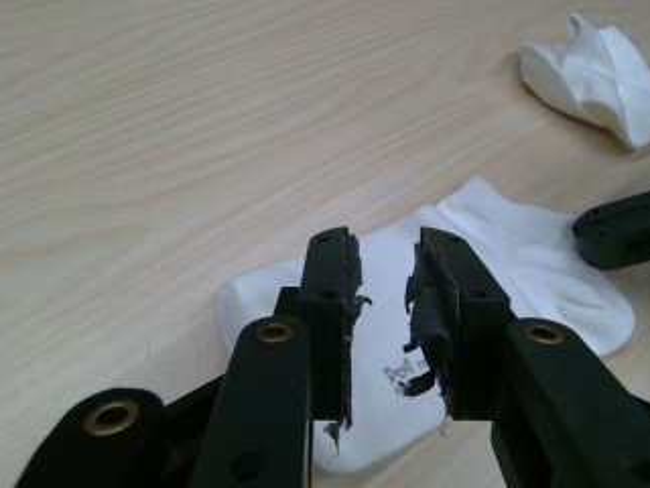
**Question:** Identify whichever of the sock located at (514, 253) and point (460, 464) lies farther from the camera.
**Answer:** the sock located at (514, 253)

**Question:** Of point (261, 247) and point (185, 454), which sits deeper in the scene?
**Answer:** point (261, 247)

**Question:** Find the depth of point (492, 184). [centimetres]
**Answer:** roughly 22.3 centimetres

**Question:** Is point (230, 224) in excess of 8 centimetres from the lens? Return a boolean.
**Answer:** true

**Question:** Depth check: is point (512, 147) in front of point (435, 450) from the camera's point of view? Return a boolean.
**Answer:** false

